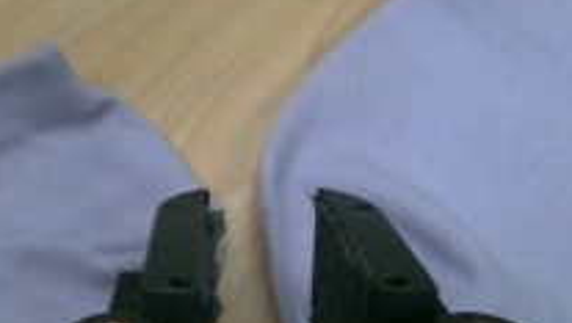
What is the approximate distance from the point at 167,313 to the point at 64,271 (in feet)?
0.12

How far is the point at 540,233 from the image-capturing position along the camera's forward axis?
0.13 metres

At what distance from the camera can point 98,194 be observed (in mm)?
128

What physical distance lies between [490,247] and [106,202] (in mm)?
79

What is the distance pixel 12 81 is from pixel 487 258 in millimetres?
104

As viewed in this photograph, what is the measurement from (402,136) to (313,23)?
0.04 m

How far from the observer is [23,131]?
0.13m

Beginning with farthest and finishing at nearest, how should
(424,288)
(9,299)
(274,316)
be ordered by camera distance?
(274,316), (9,299), (424,288)

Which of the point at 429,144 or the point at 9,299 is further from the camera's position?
the point at 429,144

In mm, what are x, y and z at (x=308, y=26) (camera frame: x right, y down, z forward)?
(5, -34, 159)

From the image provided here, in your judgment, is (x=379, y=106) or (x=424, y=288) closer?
(x=424, y=288)

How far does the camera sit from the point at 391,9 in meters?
0.15

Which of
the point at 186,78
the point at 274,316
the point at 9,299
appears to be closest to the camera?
the point at 9,299

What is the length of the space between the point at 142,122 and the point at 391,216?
6.0 cm

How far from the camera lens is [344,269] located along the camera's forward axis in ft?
0.27

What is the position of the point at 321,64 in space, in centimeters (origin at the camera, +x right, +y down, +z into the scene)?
(0.8, -2.3, 14.7)

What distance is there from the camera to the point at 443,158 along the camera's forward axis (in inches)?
5.27

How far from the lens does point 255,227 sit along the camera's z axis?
12.3 cm

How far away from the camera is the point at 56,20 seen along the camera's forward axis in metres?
0.15

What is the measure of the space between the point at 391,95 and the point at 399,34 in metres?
0.02

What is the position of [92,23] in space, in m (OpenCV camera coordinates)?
(-0.049, -0.035, 0.149)

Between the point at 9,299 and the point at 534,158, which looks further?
the point at 534,158

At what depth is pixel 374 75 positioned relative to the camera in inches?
5.61
